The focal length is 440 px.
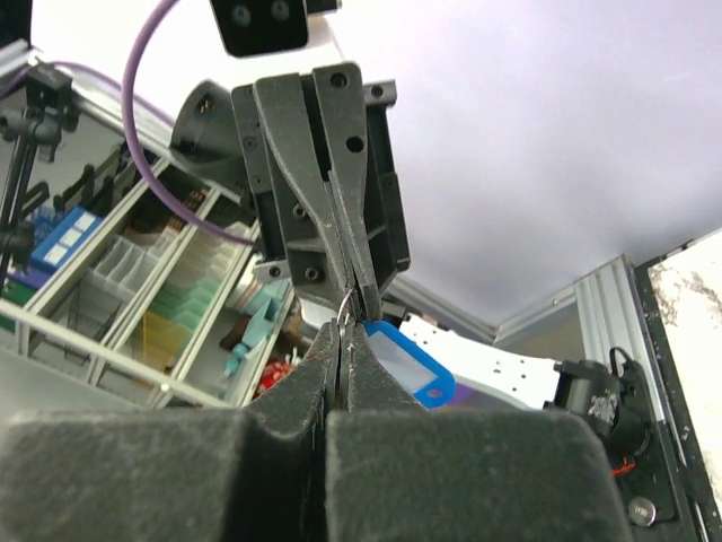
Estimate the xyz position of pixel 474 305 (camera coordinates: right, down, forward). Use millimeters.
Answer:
(218, 63, 877)

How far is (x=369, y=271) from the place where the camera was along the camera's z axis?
0.150m

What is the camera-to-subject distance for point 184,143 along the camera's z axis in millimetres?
278

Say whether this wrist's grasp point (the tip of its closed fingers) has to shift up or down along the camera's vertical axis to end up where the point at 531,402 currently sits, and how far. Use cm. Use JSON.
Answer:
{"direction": "down", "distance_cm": 12.4}

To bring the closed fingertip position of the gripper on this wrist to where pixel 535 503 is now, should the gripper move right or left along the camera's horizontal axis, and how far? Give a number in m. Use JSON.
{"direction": "right", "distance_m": 0.018}

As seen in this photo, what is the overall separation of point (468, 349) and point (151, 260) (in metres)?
2.053

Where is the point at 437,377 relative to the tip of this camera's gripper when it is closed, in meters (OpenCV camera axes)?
(0.033, 0.018, 0.012)

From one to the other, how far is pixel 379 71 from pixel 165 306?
1.904m

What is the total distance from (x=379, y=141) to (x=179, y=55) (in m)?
0.523

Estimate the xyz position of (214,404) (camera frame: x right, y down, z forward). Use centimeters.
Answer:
(-66.5, 58.5, 196.8)

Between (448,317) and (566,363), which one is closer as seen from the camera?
(566,363)

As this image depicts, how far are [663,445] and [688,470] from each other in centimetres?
3.3

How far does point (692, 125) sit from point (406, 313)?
0.423 meters

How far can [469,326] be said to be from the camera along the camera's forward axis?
0.883 meters

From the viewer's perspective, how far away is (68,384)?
2100mm

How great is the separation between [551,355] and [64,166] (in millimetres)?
2590

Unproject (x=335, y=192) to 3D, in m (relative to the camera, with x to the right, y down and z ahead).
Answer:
(-0.011, -0.033, 0.179)

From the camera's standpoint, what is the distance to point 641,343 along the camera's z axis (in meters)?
0.610

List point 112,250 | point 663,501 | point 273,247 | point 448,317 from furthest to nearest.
point 112,250
point 448,317
point 663,501
point 273,247

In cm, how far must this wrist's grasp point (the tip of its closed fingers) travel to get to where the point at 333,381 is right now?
5.4

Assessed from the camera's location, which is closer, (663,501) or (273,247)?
(273,247)

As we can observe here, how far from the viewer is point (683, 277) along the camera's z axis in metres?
0.606

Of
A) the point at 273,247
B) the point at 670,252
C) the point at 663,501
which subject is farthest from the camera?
the point at 670,252

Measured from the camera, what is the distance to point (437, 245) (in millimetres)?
778

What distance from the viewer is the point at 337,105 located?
0.191 m

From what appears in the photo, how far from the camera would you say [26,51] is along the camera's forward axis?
2.104 ft

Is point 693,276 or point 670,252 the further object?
point 670,252
